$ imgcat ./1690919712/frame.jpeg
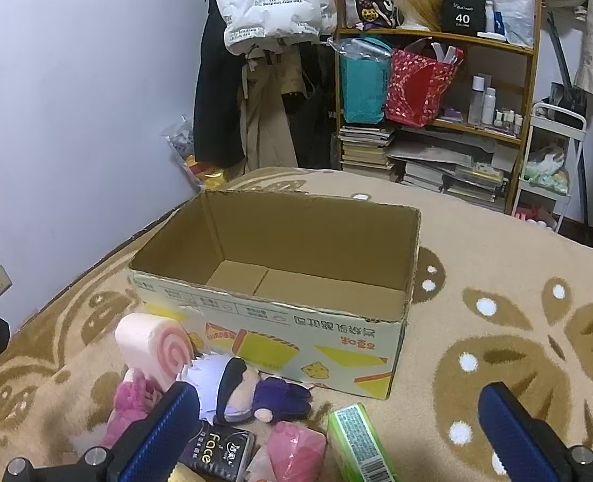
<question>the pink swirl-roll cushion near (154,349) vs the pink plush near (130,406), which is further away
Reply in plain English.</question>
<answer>The pink swirl-roll cushion is farther.</answer>
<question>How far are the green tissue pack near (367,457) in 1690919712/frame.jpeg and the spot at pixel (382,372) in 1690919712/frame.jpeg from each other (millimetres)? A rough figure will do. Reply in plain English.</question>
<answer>My estimate is 72 mm.</answer>
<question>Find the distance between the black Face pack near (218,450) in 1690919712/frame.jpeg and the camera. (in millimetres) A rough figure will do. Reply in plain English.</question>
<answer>Its depth is about 217 mm.</answer>
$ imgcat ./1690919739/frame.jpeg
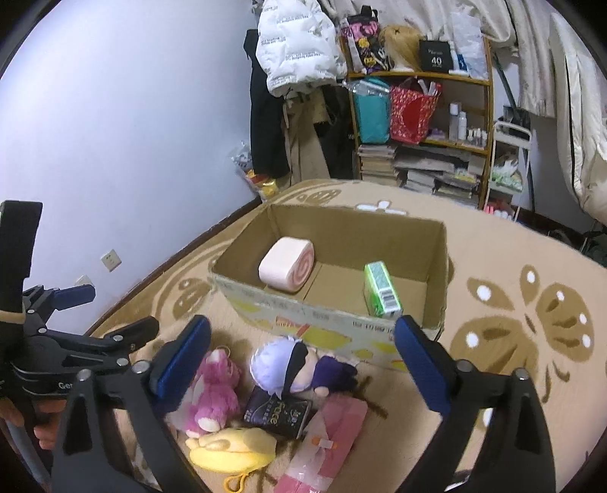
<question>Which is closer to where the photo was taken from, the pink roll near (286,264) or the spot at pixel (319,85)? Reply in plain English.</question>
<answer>The pink roll near (286,264) is nearer the lens.</answer>
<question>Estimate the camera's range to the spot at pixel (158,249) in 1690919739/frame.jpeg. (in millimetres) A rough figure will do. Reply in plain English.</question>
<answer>Looks like 1073 mm.</answer>
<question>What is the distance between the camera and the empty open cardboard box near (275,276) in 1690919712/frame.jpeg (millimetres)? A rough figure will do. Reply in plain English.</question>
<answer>Looks like 402 mm.</answer>
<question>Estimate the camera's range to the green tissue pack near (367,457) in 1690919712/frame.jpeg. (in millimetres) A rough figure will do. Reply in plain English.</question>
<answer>That's 177 mm.</answer>
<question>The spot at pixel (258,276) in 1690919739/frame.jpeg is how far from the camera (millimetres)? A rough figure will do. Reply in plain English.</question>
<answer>Roughly 340 mm from the viewpoint.</answer>
